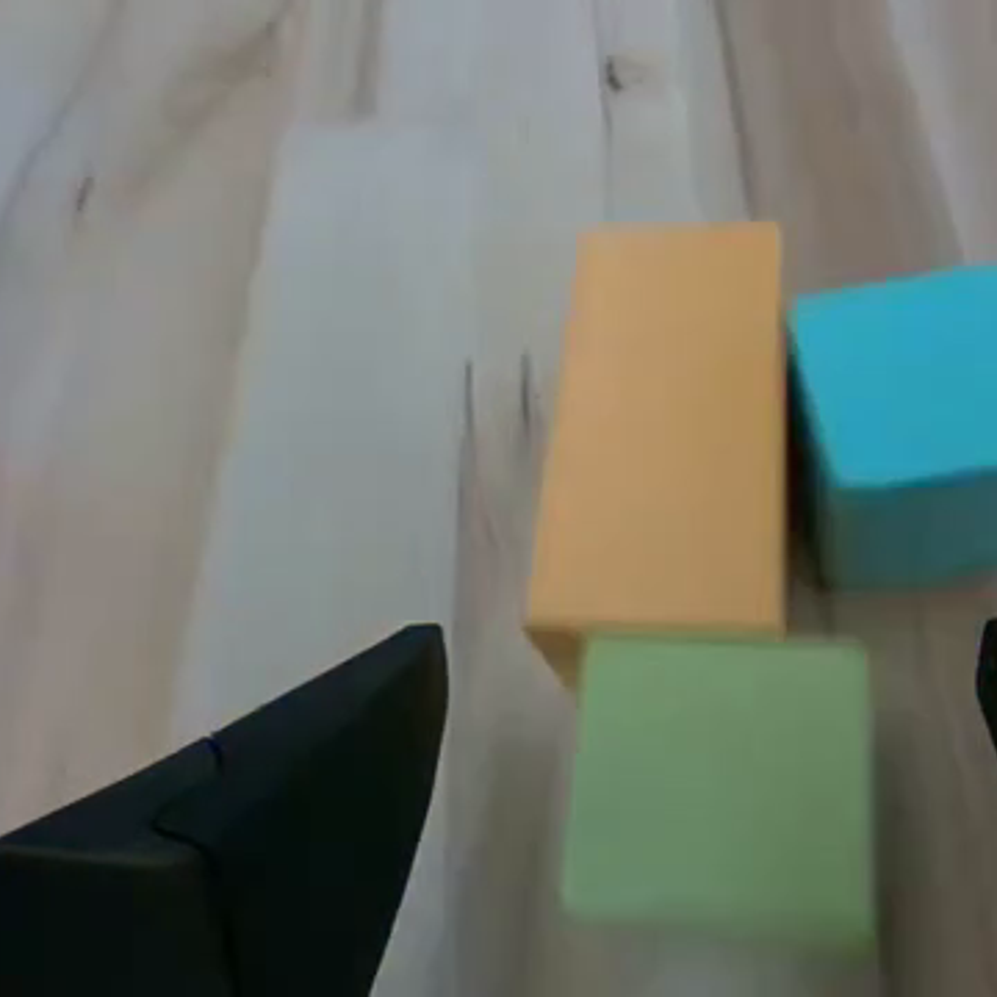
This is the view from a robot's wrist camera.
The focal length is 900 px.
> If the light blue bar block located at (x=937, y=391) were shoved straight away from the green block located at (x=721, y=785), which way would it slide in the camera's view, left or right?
right
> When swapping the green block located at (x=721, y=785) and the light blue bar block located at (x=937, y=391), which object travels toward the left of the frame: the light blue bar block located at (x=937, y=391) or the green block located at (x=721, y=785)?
the light blue bar block
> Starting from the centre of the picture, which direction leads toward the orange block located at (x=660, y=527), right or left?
right
